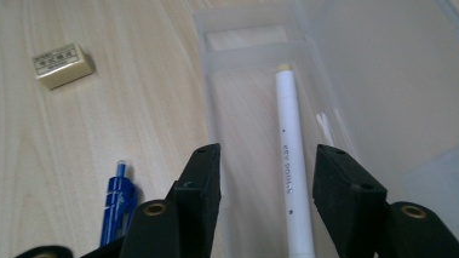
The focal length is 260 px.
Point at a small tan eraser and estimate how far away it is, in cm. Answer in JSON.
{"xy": [63, 64], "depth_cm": 17.7}
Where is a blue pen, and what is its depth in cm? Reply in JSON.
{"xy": [121, 191], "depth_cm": 14.2}
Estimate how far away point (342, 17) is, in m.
0.146
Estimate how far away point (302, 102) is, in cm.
17.8
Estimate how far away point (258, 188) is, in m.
0.153
